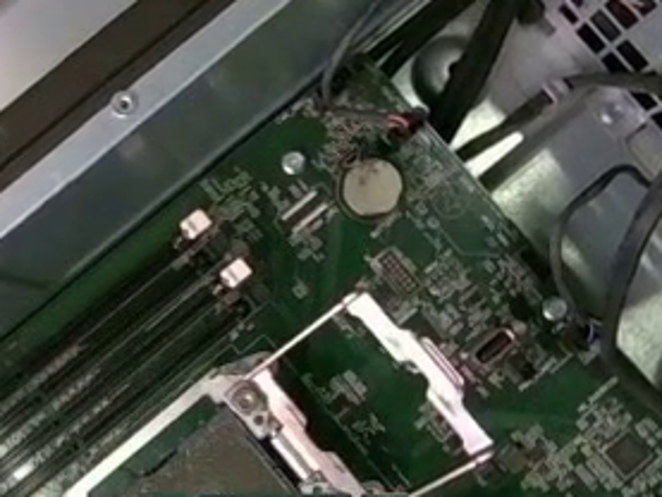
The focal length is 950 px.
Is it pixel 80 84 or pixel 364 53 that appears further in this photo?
pixel 364 53

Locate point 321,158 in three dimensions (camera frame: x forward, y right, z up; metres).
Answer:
(0.327, -0.004, 0.031)

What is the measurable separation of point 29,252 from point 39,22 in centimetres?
13.4

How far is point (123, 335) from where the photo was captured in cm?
31.3

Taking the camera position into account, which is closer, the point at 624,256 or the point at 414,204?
the point at 624,256

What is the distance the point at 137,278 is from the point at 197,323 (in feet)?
0.083

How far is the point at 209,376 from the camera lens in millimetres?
315

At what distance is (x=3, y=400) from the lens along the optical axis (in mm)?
308

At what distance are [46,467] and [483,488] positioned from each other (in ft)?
0.478

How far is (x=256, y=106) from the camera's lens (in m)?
0.308

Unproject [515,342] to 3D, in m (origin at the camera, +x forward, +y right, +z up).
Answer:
(0.325, 0.060, -0.032)

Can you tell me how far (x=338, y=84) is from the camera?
32.2 centimetres

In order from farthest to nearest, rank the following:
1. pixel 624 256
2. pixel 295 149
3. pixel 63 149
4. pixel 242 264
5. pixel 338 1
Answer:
pixel 295 149 > pixel 242 264 > pixel 624 256 > pixel 338 1 > pixel 63 149

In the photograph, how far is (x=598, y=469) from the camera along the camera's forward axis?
32.6 cm

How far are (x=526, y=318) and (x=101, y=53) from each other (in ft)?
0.652

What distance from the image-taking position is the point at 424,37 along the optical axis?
13.68 inches

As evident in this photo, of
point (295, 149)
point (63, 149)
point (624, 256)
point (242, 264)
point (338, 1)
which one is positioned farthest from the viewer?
point (295, 149)

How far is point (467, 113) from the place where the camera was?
34.6 centimetres

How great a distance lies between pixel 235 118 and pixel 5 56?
106mm

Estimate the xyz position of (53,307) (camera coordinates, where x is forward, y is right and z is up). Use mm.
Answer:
(312, -94, -20)

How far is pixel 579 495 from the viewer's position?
325mm

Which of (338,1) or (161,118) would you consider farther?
(338,1)

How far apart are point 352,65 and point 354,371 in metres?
0.105
